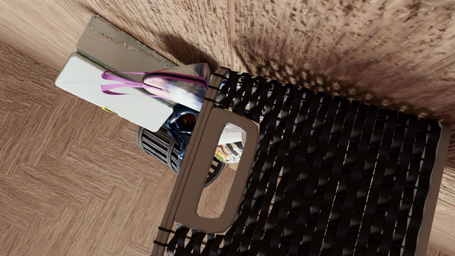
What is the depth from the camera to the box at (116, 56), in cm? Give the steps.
Edge pixels: (71, 53), (172, 112)
Actual size parallel to the image plane ≈ 20.4 cm
Size in pixels = √((172 - 71)² + (112 - 53)²) = 117 px
Focal length ≈ 330 px
Distance = focal length × actual size / size in pixels = 330 × 20.4 / 117 = 57.5 cm
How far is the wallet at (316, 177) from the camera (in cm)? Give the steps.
Edge pixels: (298, 177), (339, 175)
Actual size parallel to the image plane ≈ 10.8 cm
Size in pixels = √((339 - 298)² + (177 - 175)²) = 41 px
Distance = focal length × actual size / size in pixels = 330 × 10.8 / 41 = 86.9 cm
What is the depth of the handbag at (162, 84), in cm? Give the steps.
Edge pixels: (102, 73), (206, 92)
Actual size parallel to the image plane ≈ 16.8 cm
Size in pixels = √((206 - 102)² + (92 - 73)²) = 106 px
Distance = focal length × actual size / size in pixels = 330 × 16.8 / 106 = 52.3 cm
